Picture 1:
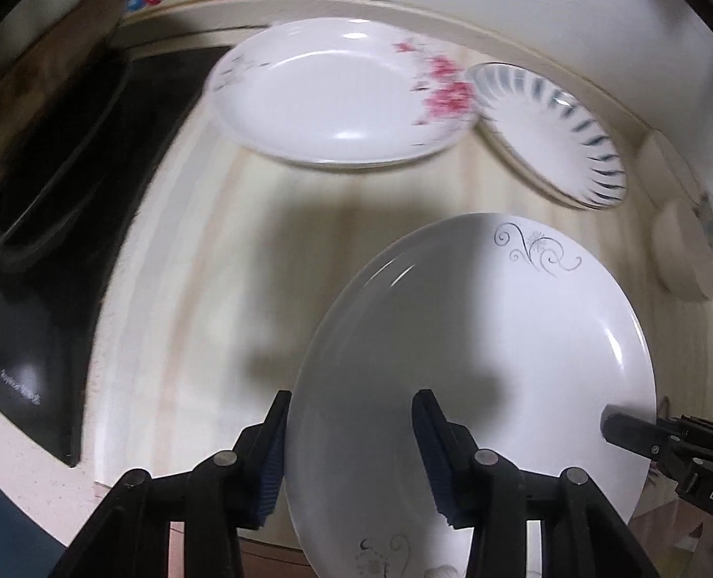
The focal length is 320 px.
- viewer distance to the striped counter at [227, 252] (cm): 18.3
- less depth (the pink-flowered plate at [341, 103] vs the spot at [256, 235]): spot at [256, 235]
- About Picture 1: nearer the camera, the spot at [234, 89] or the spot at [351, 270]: spot at [351, 270]
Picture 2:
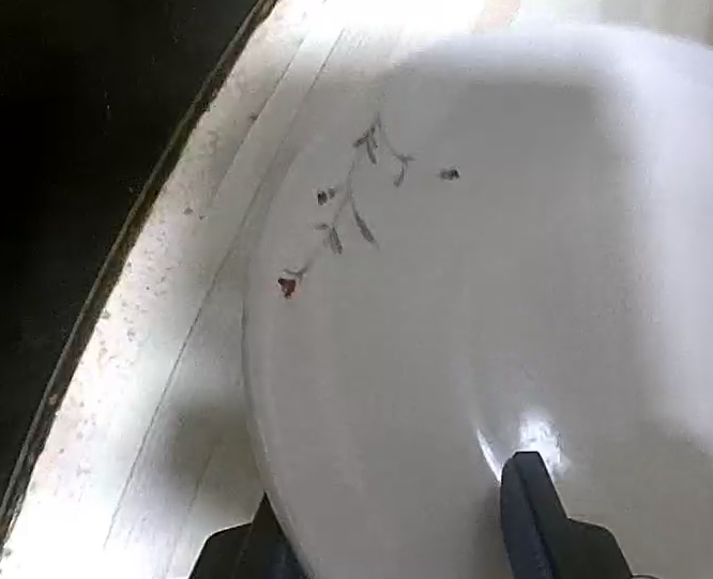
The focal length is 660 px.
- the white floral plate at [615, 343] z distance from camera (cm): 13.8
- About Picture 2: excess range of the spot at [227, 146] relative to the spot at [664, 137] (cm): 4.0
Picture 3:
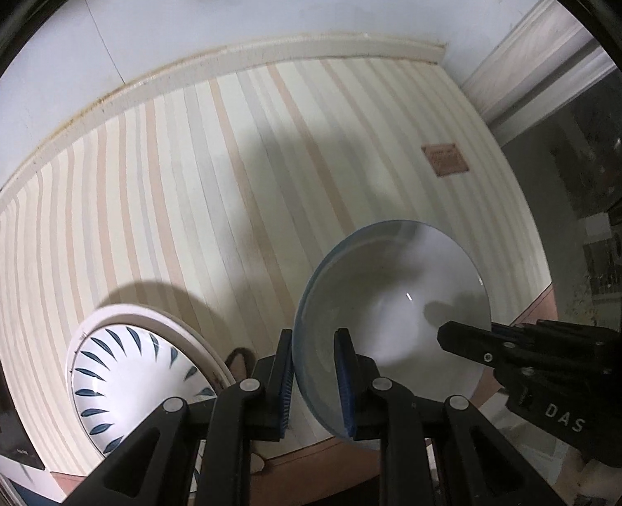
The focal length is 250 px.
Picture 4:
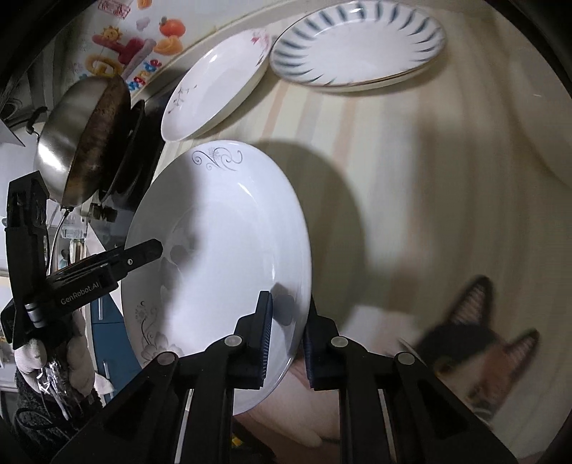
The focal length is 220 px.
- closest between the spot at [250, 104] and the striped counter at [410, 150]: striped counter at [410, 150]
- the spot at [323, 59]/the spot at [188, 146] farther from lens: spot at [188, 146]
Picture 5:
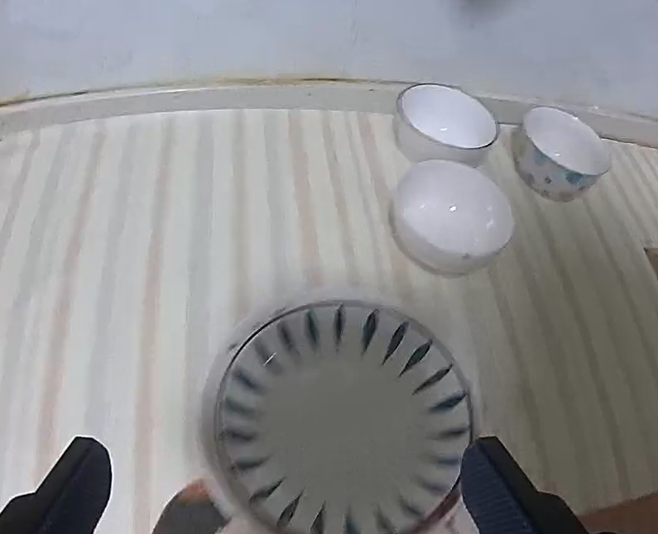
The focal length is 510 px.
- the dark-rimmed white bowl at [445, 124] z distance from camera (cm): 55.1
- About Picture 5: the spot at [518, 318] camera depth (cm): 44.8
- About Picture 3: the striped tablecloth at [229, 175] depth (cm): 24.0
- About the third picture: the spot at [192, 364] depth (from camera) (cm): 17.4
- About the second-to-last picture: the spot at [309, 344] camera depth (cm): 7.4
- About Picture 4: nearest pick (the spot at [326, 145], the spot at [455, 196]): spot at [455, 196]
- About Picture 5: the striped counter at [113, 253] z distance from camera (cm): 43.1
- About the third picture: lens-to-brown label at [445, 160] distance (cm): 28.2
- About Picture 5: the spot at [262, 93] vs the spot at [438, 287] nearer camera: spot at [438, 287]
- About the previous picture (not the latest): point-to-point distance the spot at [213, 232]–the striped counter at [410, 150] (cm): 14.9
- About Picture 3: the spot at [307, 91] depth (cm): 27.3
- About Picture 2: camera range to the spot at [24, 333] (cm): 15.6
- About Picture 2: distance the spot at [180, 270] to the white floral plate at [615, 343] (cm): 11.1
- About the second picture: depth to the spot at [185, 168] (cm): 17.8
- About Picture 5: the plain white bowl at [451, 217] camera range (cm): 47.4
